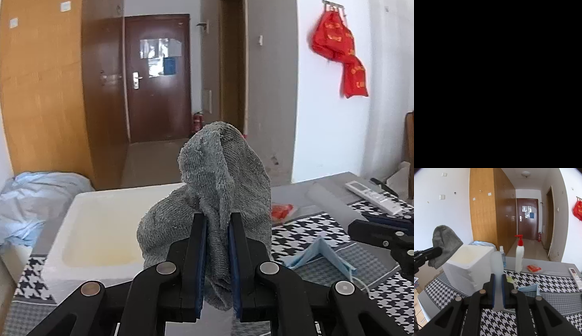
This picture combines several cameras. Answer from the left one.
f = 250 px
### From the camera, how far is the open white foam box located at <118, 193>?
about 1.1 feet

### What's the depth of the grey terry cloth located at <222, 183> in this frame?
about 0.4 feet

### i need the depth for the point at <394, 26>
about 4.5 feet

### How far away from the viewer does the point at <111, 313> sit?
about 0.2 feet

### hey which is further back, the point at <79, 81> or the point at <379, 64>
the point at <379, 64>

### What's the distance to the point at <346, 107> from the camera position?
about 5.0 feet

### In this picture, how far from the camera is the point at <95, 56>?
about 5.0 feet

